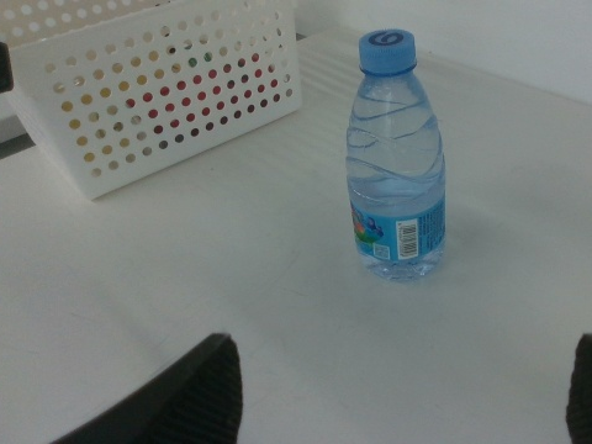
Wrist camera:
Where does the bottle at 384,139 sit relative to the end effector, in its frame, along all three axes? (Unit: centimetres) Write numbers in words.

Left: zero centimetres; up: zero centimetres; forward: twenty-one centimetres.

